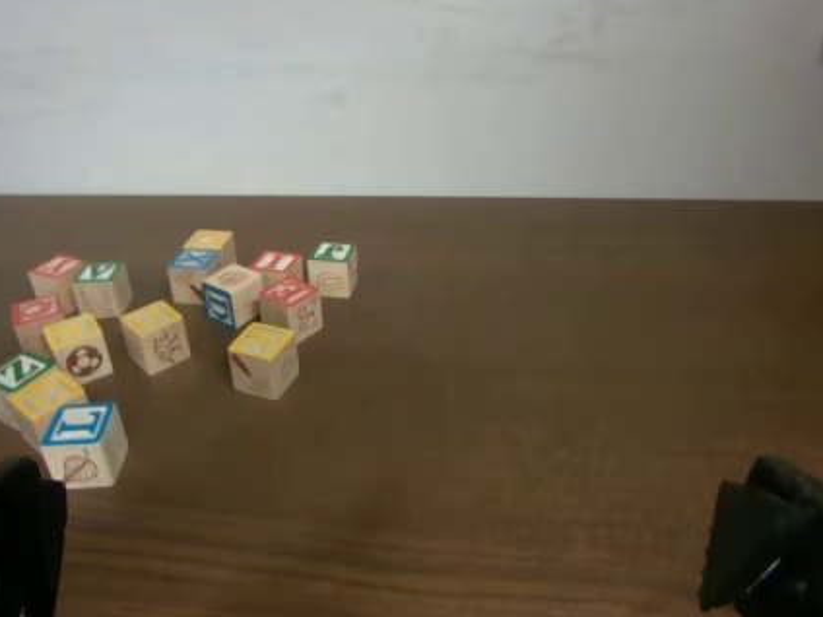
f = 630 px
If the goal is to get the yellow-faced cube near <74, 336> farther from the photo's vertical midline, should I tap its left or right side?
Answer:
right
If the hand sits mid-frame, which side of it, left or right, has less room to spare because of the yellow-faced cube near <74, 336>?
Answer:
left
